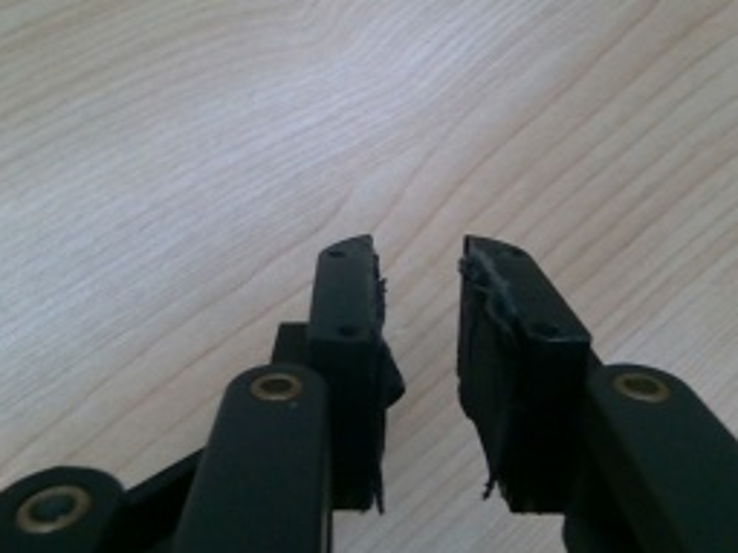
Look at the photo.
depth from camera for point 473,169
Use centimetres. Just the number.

16.3

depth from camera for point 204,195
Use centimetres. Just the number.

14.6

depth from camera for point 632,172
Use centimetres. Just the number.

17.4

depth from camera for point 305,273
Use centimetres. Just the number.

14.9

